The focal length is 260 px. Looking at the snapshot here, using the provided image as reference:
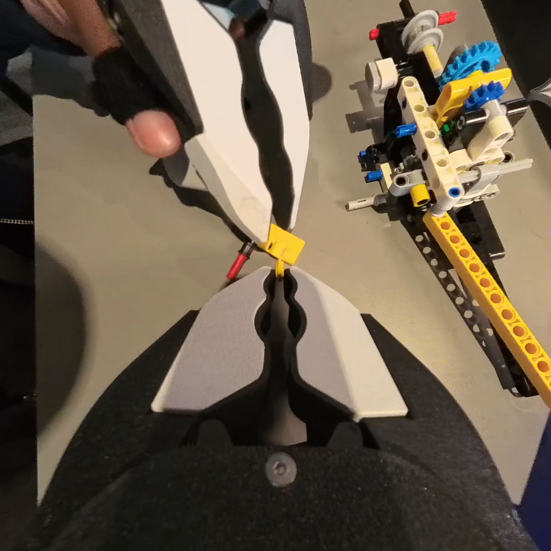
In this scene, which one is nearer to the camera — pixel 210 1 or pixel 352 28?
pixel 210 1

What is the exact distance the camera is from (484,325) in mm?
134

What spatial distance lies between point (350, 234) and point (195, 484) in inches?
5.53

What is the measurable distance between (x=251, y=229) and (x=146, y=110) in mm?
62

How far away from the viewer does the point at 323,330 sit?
3.44 inches

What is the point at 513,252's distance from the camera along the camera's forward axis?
0.471 ft

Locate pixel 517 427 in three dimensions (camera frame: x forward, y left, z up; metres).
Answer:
(0.120, -0.116, -0.073)

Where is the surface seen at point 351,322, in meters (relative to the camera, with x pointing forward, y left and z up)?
(0.091, -0.027, -0.017)

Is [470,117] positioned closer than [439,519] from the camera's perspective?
No

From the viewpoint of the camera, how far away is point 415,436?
0.057 meters

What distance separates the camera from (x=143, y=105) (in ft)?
0.349

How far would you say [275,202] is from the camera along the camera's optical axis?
0.486 feet

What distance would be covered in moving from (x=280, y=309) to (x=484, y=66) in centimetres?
14.3

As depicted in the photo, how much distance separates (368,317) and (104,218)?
178 millimetres

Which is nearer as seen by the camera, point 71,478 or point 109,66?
point 71,478

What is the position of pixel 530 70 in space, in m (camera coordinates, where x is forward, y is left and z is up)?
(0.174, -0.166, 0.133)

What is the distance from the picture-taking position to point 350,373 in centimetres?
7.2

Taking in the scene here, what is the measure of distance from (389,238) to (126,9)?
0.144m

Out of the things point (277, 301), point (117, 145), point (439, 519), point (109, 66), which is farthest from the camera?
point (117, 145)

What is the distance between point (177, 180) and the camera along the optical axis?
144mm

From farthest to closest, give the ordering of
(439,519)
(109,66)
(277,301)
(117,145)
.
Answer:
1. (117,145)
2. (277,301)
3. (109,66)
4. (439,519)

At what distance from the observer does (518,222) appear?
0.484 ft

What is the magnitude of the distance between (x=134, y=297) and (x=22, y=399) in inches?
4.38
